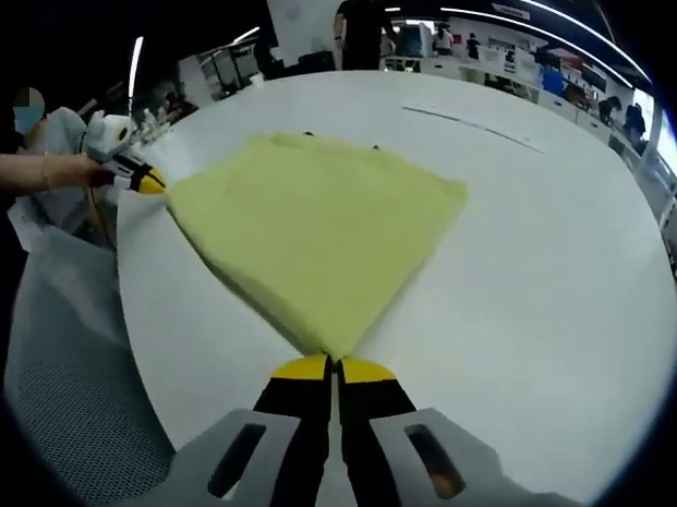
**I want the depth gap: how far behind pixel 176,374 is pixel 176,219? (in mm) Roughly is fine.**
125 mm

